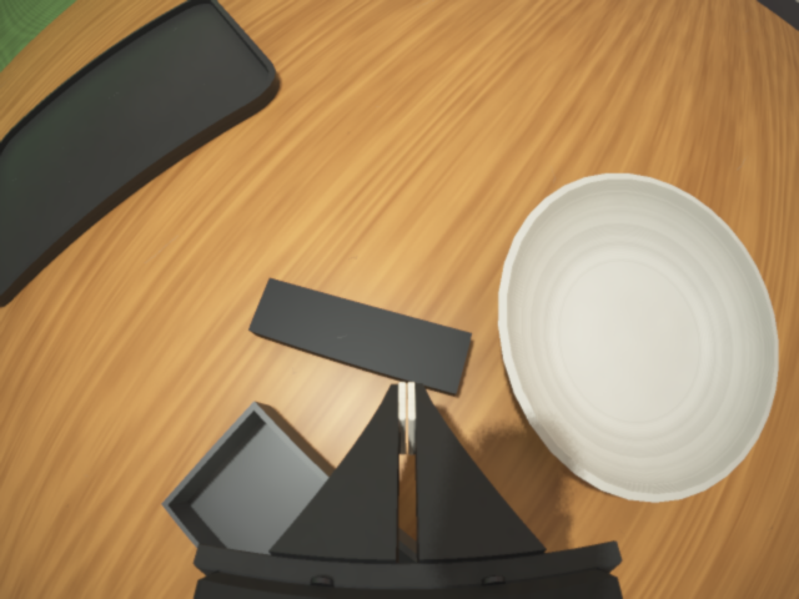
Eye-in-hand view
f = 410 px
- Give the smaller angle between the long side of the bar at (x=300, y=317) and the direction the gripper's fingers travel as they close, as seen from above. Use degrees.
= 17
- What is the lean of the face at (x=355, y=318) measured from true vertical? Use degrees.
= 90
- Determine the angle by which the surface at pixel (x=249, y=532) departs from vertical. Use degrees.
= 90
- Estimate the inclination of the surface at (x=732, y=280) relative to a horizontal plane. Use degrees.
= 51
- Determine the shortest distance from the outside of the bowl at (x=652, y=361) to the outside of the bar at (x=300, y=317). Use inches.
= 0.6
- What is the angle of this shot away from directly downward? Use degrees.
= 20
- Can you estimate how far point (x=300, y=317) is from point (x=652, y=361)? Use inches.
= 6.0
